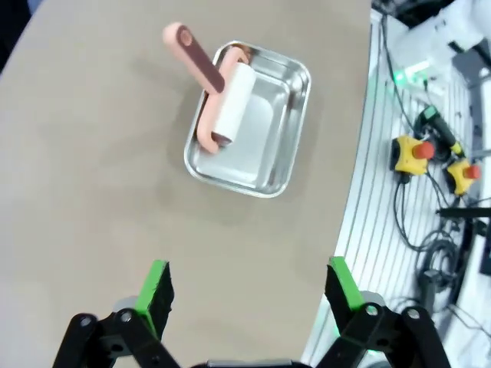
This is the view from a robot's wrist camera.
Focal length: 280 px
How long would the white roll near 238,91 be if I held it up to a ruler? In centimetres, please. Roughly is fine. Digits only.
11
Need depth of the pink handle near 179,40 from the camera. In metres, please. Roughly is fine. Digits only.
0.22
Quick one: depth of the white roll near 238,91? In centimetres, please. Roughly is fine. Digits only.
33
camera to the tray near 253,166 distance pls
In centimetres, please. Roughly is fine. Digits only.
37
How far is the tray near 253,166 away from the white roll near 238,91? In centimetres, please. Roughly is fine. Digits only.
10
